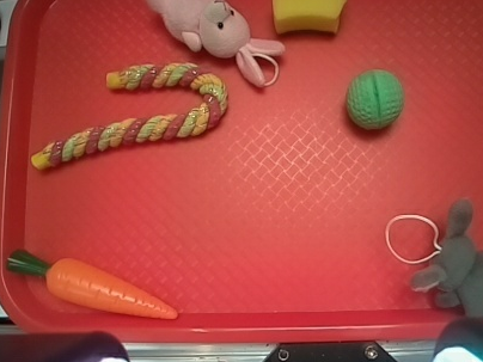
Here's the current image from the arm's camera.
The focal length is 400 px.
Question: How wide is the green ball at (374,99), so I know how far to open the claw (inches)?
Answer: ~1.6 in.

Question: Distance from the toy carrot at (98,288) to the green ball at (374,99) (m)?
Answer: ~0.237 m.

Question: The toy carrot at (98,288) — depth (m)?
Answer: ~0.281 m.

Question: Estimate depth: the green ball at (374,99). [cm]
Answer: ~27.0 cm.

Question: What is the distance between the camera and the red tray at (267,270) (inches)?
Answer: ~11.6 in.

